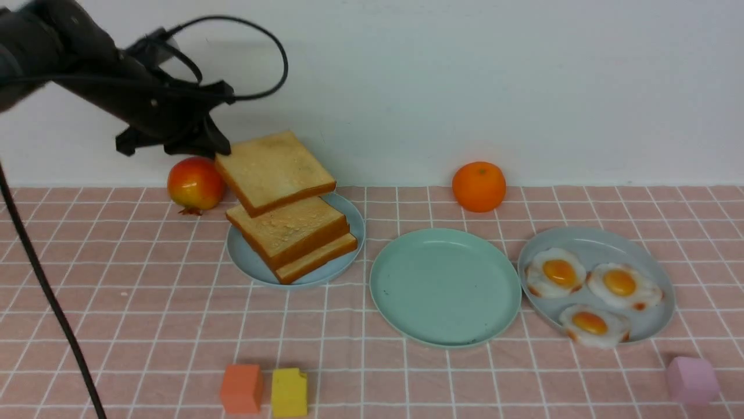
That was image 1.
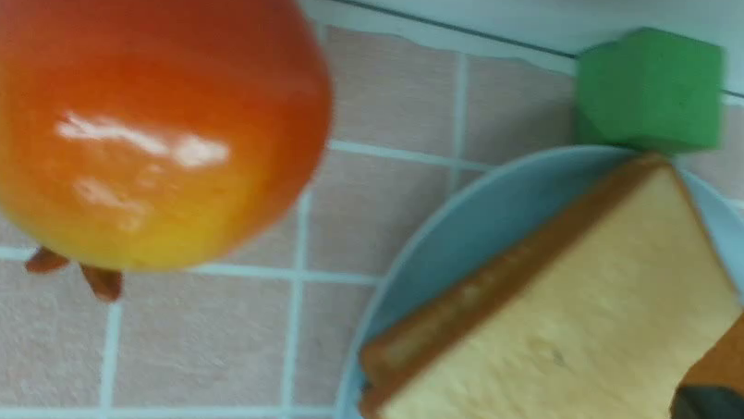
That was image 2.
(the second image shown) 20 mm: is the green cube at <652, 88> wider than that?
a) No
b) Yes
b)
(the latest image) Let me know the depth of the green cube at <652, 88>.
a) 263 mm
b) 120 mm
a)
